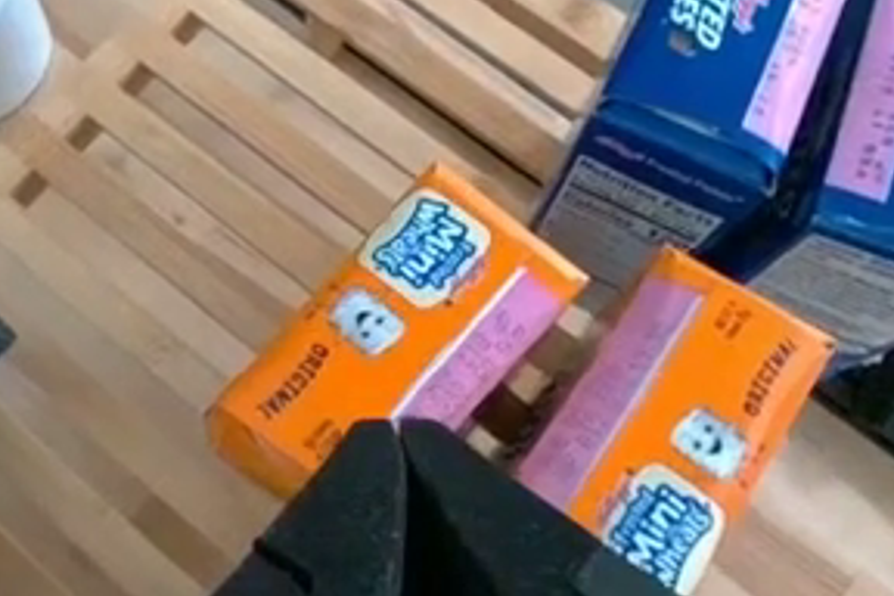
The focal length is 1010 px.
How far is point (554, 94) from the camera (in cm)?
35.2
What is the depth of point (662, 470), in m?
0.188
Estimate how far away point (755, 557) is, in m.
0.465
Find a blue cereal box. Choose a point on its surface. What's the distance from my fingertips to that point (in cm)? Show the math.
Where the fingertips would meet: at (407, 457), depth ≈ 10.9 cm
Blue cereal box: at (668, 175), depth ≈ 22.2 cm
Forward = object depth - fingertip depth = 22.2 - 10.9 = 11.3 cm
Right of the fingertips ≈ 6.9 cm
Down from the fingertips ≈ -4.3 cm
Distance = √(forward² + right² + down²) = √(11.3² + 6.9² + (-4.3)²) = 13.9 cm
